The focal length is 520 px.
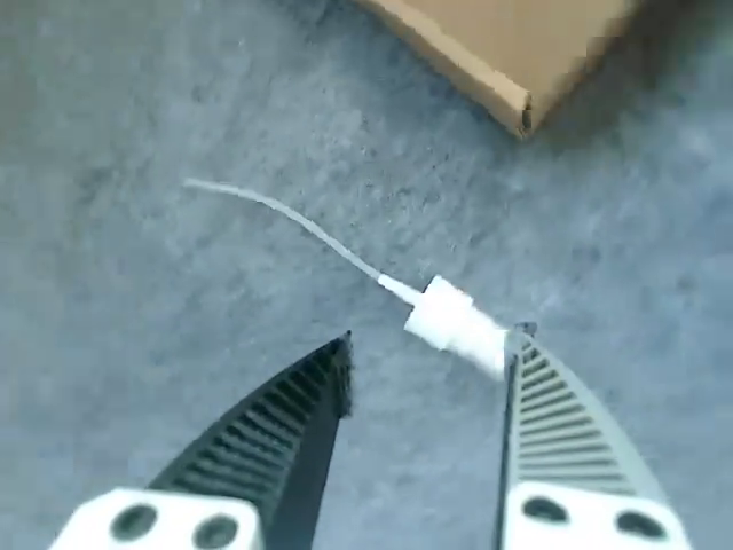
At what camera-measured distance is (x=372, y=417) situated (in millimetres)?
210

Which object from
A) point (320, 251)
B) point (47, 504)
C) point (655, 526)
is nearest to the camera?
point (655, 526)

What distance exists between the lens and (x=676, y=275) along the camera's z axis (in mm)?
177

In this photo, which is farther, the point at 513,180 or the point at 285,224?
the point at 285,224

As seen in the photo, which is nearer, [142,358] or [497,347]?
[497,347]

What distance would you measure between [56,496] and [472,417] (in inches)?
8.37

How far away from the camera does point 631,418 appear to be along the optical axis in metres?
0.183

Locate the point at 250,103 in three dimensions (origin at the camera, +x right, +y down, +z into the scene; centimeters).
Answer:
(-4.9, -7.2, 21.8)

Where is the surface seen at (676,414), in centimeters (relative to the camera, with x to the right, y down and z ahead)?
(10.7, 4.8, 17.9)

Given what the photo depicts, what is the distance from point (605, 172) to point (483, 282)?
0.056 metres

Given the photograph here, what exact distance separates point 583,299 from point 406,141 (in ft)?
0.288

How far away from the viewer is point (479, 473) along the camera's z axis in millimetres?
199

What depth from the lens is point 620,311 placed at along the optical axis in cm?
18.2

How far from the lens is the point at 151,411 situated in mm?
240

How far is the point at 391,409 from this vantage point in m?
0.208

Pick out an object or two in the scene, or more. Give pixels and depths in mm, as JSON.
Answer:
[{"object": "box", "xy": [515, 69], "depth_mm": 184}]

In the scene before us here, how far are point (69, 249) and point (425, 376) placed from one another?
0.180 metres

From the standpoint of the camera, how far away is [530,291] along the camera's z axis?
7.49 inches
